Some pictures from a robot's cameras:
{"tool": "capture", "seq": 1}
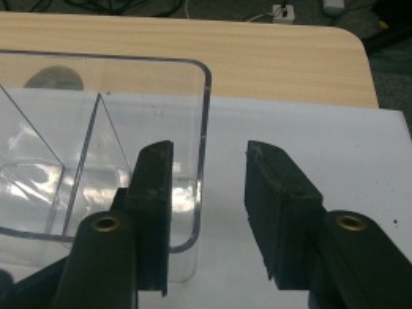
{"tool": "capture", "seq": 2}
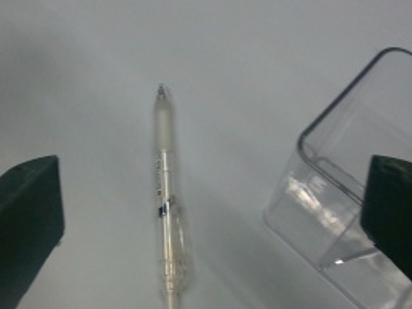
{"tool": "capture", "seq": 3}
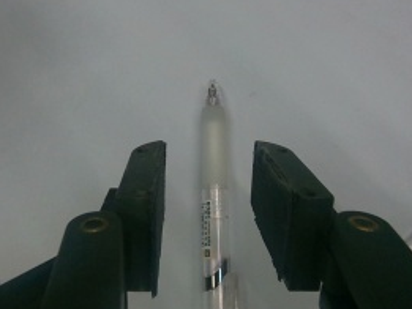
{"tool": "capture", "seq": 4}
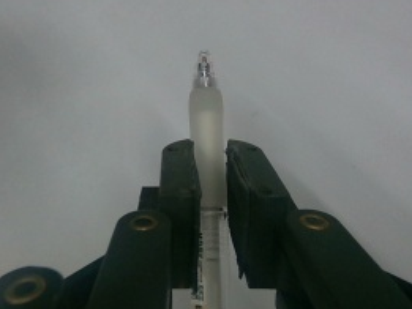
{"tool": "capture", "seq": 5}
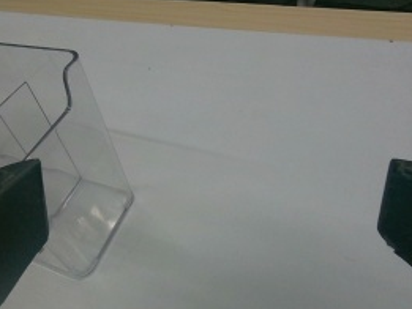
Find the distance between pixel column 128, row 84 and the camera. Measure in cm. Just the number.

28.7

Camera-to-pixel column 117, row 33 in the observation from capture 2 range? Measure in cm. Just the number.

26.8

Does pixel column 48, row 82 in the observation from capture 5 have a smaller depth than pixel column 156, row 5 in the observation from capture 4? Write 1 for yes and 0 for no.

1

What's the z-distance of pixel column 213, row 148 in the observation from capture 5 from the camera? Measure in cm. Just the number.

23.0

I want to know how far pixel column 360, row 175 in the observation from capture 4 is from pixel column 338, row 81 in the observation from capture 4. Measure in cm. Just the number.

4.4

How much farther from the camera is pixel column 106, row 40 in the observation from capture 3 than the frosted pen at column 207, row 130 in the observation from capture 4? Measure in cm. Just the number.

8.6

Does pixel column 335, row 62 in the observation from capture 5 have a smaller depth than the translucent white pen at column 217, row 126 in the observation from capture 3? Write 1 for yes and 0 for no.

0

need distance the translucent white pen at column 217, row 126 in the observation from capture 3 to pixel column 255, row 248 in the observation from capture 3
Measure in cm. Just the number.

5.7

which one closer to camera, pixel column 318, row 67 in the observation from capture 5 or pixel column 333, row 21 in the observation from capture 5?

pixel column 318, row 67 in the observation from capture 5

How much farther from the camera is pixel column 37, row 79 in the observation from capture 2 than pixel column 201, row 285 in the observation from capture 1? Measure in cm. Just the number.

7.6

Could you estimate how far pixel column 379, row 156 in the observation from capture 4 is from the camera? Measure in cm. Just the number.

14.1

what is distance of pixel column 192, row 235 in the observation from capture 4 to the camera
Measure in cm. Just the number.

7.4

